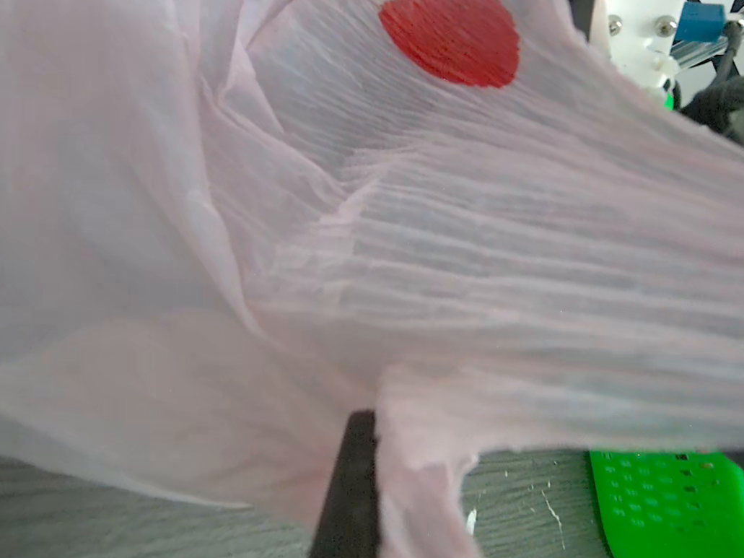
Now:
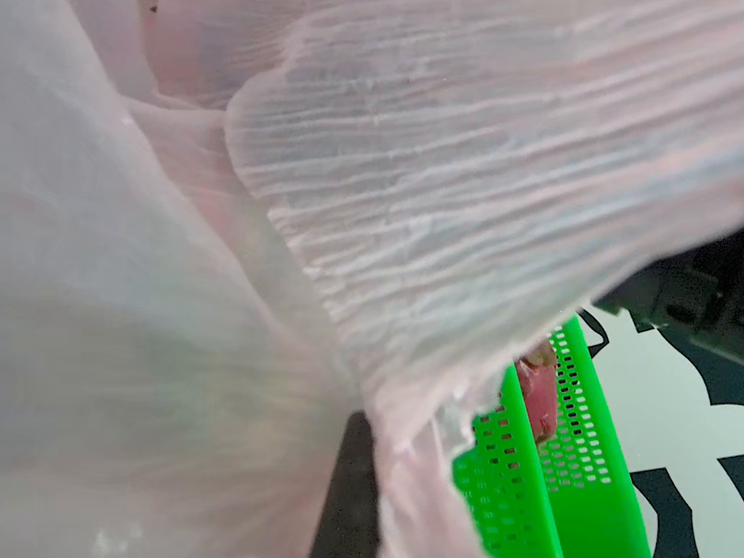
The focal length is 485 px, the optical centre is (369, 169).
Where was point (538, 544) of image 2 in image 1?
[728, 534]
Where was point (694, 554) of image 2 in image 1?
out of view
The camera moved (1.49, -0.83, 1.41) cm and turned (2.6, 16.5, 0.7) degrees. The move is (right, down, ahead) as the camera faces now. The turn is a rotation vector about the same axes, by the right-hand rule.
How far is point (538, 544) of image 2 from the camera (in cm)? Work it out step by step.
Match in image 1: (728, 534)
Lens distortion: small, but non-square pixels can throw off triangulation
Depth by eye ≈ 26.1 cm
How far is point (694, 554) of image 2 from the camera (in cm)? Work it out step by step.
Match in image 1: out of view, so can't triangulate
Depth by eye ≈ 65.6 cm
